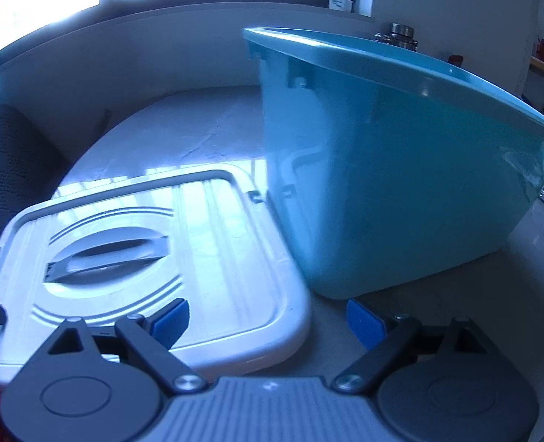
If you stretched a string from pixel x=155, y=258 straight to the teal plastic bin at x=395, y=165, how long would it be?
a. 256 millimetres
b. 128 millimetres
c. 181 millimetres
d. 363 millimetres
c

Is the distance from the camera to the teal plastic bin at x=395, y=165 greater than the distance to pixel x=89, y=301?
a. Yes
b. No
b

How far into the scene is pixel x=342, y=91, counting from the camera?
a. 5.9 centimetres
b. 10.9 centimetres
b

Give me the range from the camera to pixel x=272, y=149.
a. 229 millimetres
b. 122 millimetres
a

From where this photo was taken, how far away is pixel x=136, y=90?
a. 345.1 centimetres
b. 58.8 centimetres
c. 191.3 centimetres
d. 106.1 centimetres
b

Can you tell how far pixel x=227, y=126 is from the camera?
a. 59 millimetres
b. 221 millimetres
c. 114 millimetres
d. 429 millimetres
d

